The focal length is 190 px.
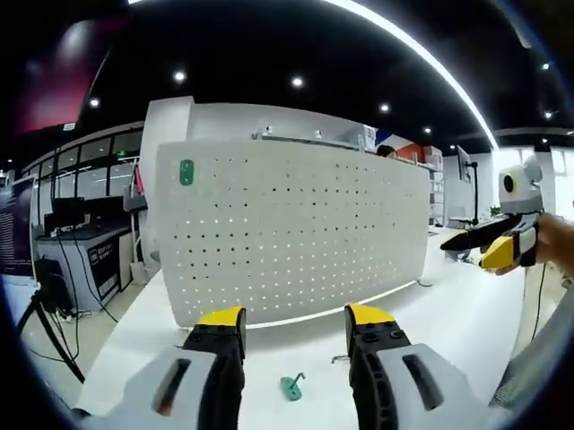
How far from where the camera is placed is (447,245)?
0.621 ft

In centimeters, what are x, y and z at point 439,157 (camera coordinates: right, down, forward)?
(386.0, -162.3, 367.2)

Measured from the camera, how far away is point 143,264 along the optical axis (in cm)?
184.7

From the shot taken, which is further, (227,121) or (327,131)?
(327,131)

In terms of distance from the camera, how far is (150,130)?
72.74 inches

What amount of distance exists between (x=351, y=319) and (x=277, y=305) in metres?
0.309

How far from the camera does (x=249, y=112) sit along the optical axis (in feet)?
8.447

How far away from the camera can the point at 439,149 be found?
3879 mm

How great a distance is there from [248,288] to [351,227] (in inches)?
9.60

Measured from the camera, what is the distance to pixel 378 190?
16.15 inches

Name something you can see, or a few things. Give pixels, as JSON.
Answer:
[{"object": "white table", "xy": [467, 314]}]

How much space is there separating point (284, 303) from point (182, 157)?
34.1cm

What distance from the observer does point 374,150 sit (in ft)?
9.076

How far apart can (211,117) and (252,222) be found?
2815 millimetres

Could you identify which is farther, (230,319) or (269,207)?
(269,207)

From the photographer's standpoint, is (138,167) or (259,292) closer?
(259,292)

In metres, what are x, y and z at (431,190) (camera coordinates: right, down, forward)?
(3.134, -0.642, 3.372)

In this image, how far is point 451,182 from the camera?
12.572ft
